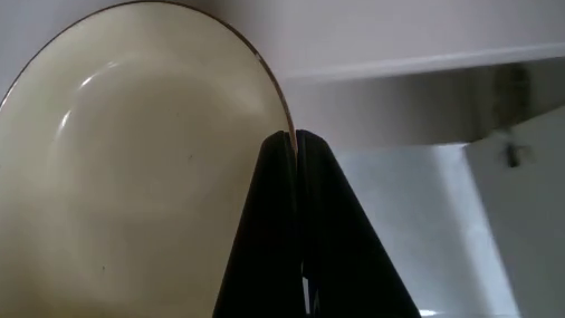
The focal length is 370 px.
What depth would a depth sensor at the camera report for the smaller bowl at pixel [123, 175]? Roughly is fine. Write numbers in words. Seven inches
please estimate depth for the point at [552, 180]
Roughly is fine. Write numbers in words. Thirteen inches
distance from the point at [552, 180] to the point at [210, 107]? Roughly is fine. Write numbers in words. Twelve inches
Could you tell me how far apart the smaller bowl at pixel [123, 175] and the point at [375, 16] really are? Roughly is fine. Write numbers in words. Six inches
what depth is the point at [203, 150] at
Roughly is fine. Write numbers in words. Six inches
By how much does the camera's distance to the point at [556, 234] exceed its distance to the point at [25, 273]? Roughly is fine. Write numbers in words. Six inches
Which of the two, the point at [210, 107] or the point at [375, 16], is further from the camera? The point at [375, 16]
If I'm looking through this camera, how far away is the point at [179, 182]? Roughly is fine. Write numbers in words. Seven inches
